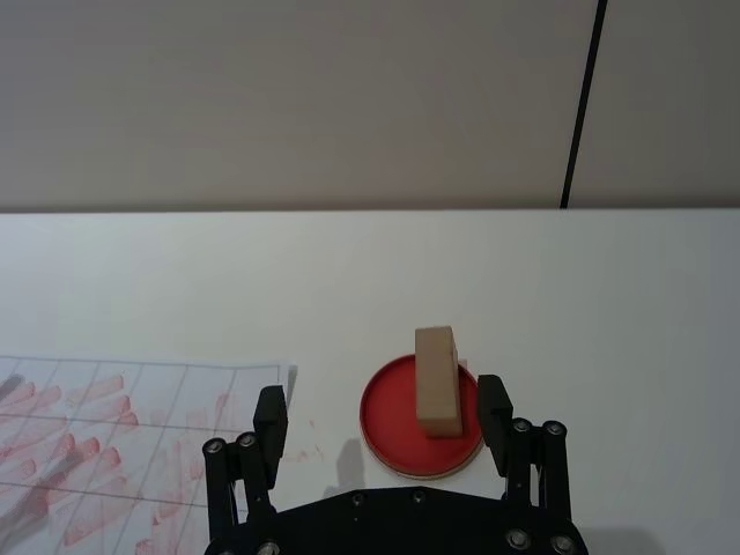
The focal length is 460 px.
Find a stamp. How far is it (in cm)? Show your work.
Location: (436, 380)
Edges: (433, 326), (440, 437)
Size in pixels = sqrt((440 - 433)**2 + (437 - 326)**2) = 111 px
True size ~ 5.8 cm
Depth = focal length * true size / size in pixels = 460 * 5.8 / 111 = 24.0 cm
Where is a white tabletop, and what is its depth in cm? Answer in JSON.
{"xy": [649, 334], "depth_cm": 26.6}
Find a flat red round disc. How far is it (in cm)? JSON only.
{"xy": [393, 419], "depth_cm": 25.5}
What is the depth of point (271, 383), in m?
0.28
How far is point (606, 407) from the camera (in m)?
0.25
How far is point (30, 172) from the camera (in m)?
0.41
